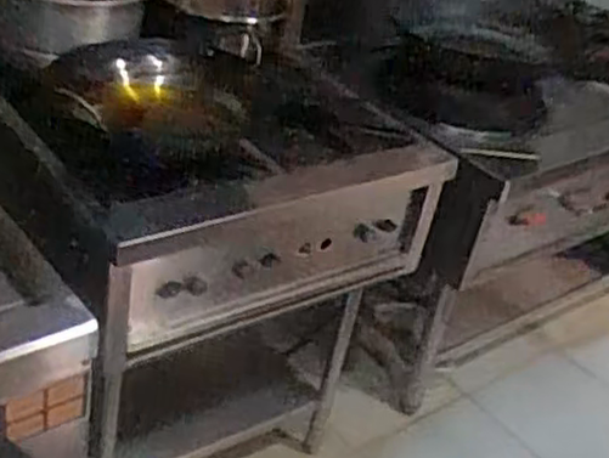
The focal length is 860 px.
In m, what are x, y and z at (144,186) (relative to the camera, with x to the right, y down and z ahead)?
(-0.256, -0.068, 1.361)

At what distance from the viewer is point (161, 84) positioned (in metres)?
1.56

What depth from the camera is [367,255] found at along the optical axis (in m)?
1.63

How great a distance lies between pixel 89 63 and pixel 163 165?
0.965 ft

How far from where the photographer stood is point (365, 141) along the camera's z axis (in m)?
1.70

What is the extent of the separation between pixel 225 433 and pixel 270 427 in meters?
0.11

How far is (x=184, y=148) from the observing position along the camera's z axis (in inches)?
54.41

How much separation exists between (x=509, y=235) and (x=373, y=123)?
550mm

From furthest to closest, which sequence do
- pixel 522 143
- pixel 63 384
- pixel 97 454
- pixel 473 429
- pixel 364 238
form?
pixel 473 429, pixel 522 143, pixel 364 238, pixel 97 454, pixel 63 384

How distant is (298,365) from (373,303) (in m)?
0.40

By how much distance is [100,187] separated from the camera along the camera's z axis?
1.32 metres

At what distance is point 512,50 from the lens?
7.452ft

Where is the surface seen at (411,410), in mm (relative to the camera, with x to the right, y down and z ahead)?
(274, 466, 2230)

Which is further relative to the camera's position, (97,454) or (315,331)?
(315,331)

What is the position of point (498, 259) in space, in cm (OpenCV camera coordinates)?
(46.9, 7.3, 210.6)

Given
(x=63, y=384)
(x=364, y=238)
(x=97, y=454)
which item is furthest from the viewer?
(x=364, y=238)

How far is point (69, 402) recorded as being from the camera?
3.993 feet

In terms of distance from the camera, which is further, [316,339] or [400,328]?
[400,328]

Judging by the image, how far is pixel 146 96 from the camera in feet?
5.05

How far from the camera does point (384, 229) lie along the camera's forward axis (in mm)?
1645

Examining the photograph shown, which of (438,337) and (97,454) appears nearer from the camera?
(97,454)

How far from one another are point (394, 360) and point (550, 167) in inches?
25.82

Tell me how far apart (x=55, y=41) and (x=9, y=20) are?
0.291 feet
